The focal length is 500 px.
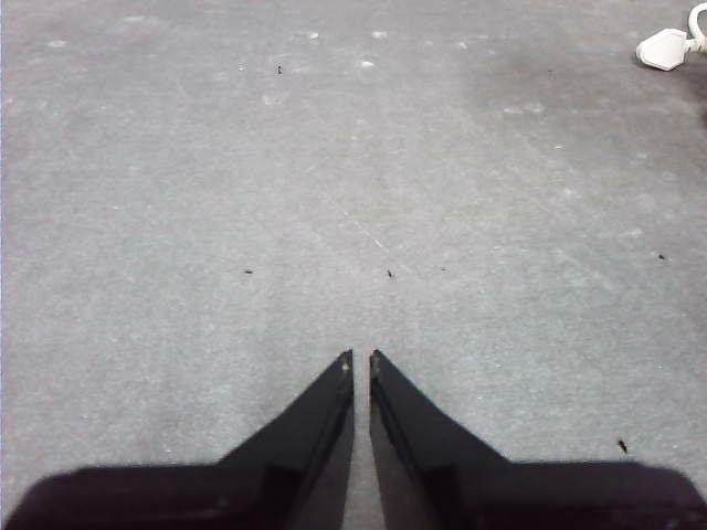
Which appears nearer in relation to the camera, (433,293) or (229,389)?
(229,389)

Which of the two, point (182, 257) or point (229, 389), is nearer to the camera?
point (229, 389)

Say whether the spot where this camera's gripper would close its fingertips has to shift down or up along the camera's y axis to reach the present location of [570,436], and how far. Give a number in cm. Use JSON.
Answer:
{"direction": "down", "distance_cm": 3.5}

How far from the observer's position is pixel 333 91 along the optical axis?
391 millimetres

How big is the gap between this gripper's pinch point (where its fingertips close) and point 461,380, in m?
0.096

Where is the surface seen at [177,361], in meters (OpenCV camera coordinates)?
(-0.078, 0.041, 0.213)

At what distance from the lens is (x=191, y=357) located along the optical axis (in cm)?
21.4

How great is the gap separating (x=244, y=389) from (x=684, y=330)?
7.73 inches

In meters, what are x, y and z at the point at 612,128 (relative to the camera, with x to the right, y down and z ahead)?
(0.178, -0.097, 0.358)

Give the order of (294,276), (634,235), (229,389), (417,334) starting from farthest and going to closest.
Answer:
(634,235) > (294,276) > (417,334) > (229,389)

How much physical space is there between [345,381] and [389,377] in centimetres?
1.0

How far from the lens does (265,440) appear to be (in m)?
0.086

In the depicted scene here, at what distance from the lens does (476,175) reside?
314mm

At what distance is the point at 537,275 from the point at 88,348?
210 mm

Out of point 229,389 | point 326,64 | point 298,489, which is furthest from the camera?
point 326,64

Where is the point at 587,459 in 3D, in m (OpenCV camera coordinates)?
(0.083, 0.071, 0.185)

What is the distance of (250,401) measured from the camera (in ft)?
0.656

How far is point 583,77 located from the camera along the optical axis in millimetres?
417

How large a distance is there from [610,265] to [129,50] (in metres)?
0.419

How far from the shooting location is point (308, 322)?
0.228 m

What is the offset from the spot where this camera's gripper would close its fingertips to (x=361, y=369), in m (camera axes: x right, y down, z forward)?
(-0.001, 0.014, 0.088)

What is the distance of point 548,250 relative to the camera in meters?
0.266

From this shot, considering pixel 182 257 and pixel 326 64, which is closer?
pixel 182 257

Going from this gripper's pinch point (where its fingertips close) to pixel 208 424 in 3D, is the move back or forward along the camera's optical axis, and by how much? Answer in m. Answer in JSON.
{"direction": "forward", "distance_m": 0.070}

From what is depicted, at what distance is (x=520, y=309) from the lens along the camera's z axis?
23.6cm

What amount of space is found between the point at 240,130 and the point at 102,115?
0.102 metres

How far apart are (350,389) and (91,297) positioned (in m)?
0.178
